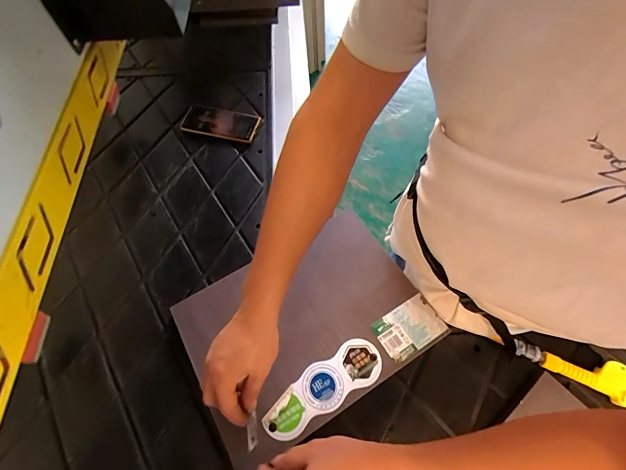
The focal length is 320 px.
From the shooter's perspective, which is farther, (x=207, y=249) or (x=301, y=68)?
(x=301, y=68)

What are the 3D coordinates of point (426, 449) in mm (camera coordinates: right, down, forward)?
(112, 212, 312)

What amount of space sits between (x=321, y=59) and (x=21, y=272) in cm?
210.1

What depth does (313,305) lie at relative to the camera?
1.628ft

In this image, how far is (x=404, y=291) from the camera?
1.640 ft

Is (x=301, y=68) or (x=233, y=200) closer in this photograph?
(x=233, y=200)

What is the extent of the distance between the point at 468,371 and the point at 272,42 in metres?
0.912

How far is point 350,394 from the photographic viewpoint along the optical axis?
439 millimetres

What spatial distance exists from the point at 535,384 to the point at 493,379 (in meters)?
0.051

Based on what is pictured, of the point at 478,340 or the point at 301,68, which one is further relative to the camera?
the point at 301,68

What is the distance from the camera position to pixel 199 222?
597 mm

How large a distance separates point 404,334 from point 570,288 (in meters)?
0.285

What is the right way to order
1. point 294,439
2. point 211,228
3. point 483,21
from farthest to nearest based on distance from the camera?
point 211,228, point 294,439, point 483,21

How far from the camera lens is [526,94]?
205mm

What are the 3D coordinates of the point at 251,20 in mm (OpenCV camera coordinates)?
(-170, -590, 873)

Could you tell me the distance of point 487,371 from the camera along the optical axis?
18.23 inches

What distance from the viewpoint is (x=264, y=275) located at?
37.9cm

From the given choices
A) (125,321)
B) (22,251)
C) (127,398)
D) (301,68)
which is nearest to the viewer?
(22,251)

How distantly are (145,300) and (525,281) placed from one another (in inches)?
20.83

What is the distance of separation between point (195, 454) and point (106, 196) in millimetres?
489

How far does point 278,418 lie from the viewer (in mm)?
426

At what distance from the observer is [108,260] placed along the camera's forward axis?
571mm

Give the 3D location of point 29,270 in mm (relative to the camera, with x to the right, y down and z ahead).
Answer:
(-255, 32, 285)
